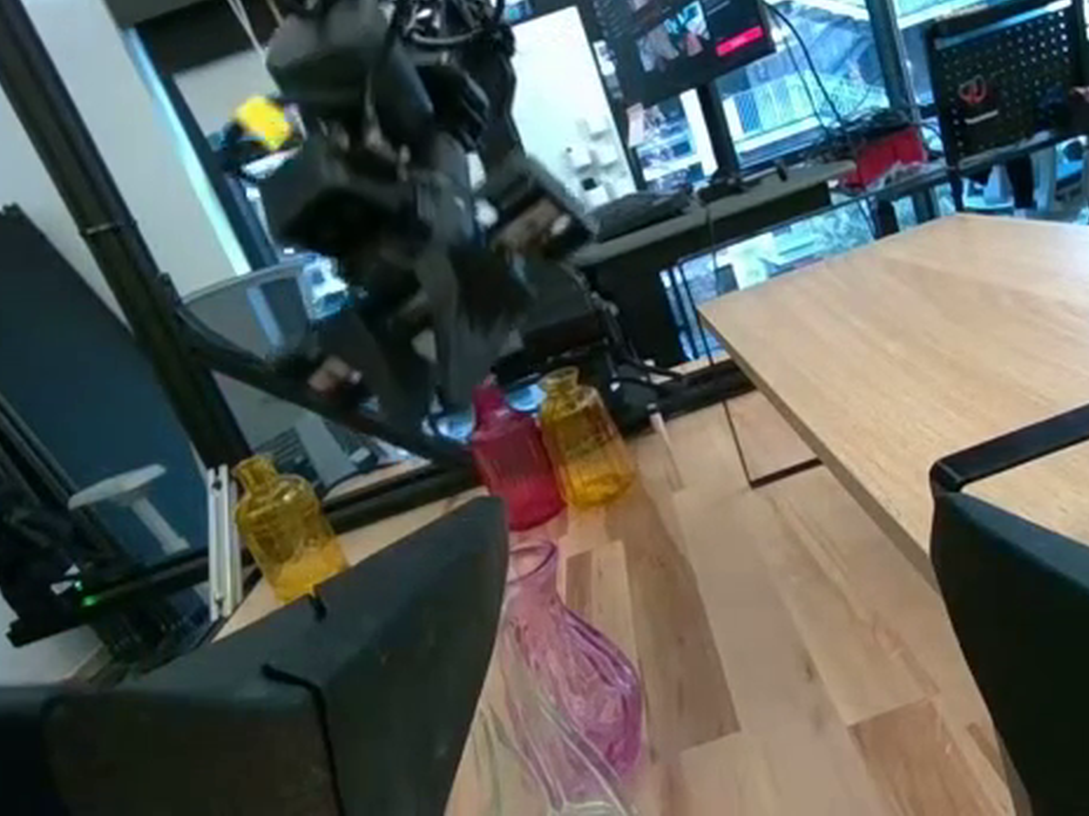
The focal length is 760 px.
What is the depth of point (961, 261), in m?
0.411
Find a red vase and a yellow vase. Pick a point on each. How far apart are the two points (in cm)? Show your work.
Red vase: at (512, 463), depth ≈ 64.3 cm
Yellow vase: at (278, 514), depth ≈ 62.0 cm
Gap in the image plane ≈ 19.3 cm
Depth gap = 64.3 - 62.0 = 2.3 cm
Straight-line distance = sqrt(gap in the image plane^2 + depth gap^2) = sqrt(19.3^2 + 2.3^2) = 19.4 cm
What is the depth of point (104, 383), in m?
2.996
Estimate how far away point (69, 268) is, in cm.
314.3
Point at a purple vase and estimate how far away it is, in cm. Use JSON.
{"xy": [580, 671], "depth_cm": 38.2}
